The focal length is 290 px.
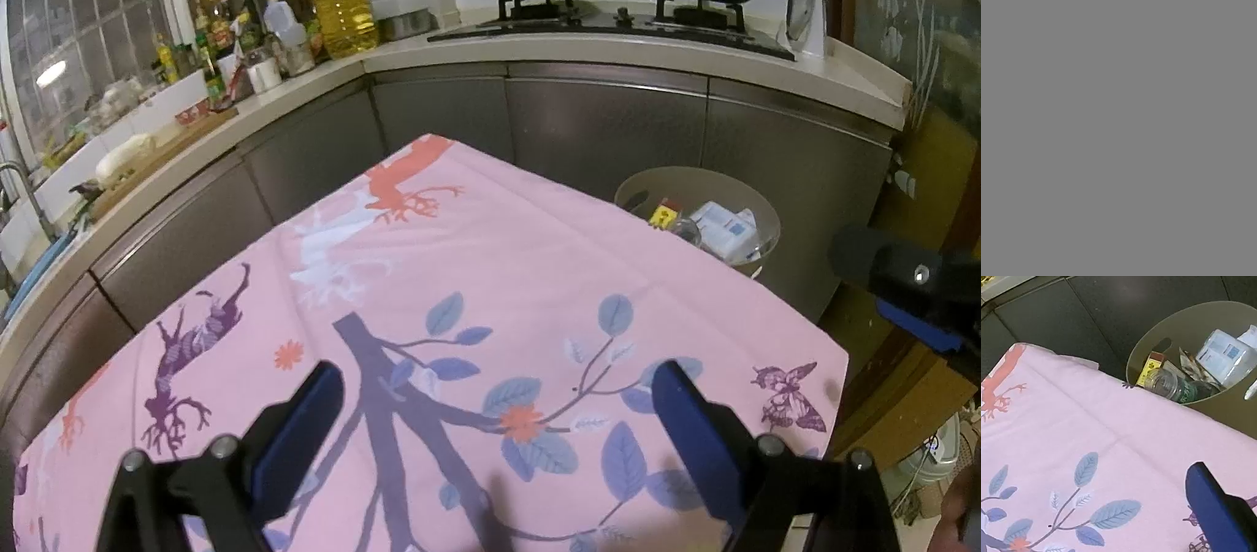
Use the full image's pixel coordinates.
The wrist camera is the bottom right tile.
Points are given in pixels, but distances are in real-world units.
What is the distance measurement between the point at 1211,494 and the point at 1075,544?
199mm

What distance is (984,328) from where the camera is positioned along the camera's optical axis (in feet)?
2.927

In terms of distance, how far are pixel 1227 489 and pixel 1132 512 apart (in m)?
0.085

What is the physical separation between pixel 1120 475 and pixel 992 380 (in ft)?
1.327

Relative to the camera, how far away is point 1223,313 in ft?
1.378

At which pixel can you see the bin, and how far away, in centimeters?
[1256,400], 35.1 centimeters

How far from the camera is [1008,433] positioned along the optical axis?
0.409 metres

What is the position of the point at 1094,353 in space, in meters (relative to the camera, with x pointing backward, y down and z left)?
(-0.881, -0.185, 0.075)

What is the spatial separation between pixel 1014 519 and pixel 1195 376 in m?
0.301

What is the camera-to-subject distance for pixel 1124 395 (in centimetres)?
33.5

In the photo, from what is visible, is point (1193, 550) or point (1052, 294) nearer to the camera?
point (1193, 550)

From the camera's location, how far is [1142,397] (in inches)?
12.50

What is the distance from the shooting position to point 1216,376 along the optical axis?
0.373m

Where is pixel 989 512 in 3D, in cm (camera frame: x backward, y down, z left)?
(-32.2, 12.5, 15.5)

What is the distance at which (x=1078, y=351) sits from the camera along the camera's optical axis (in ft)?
2.958

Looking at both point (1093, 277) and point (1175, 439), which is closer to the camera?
point (1175, 439)

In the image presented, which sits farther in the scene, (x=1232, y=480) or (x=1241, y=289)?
(x=1241, y=289)

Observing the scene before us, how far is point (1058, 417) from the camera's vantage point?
0.377 metres
